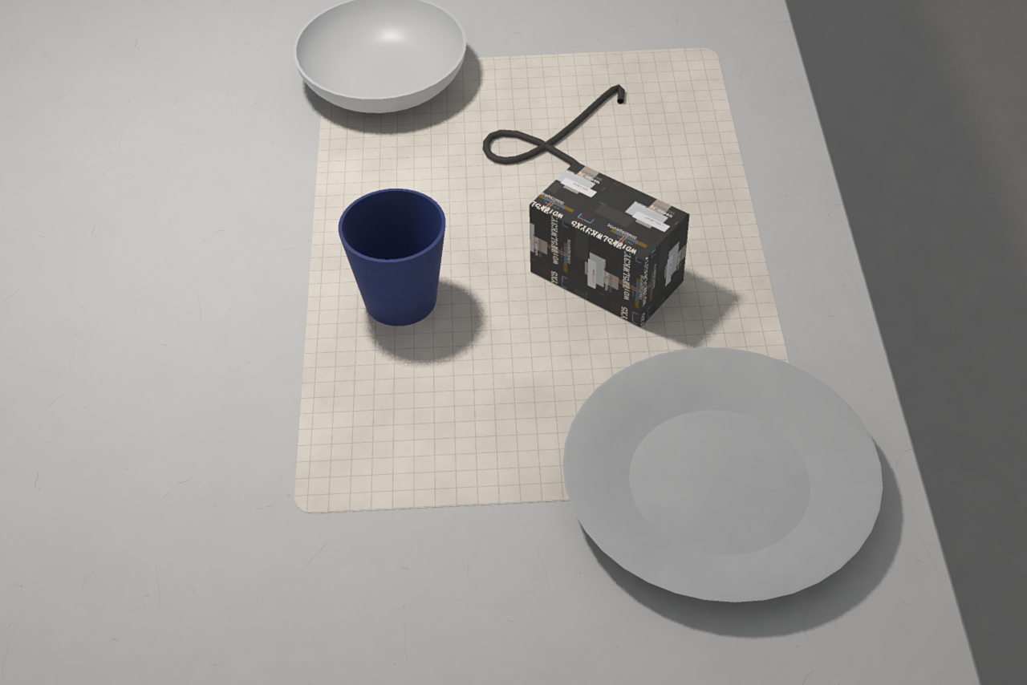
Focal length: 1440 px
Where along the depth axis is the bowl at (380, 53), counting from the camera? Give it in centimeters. 145.7
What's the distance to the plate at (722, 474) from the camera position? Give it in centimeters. 109.3
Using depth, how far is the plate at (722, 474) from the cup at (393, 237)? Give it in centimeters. 34.7
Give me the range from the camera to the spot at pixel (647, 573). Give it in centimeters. 101.7
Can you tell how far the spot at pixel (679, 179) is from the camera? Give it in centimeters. 132.6
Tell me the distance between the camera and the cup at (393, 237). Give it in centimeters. 122.1
